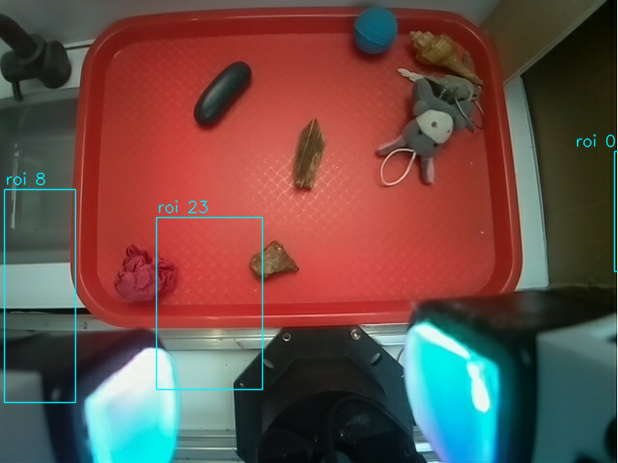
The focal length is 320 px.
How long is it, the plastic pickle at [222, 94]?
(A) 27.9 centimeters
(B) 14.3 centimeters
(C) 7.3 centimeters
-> (C)
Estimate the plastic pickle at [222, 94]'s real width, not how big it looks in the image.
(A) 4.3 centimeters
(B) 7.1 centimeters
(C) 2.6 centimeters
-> (C)
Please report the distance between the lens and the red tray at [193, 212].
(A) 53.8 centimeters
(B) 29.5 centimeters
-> (B)
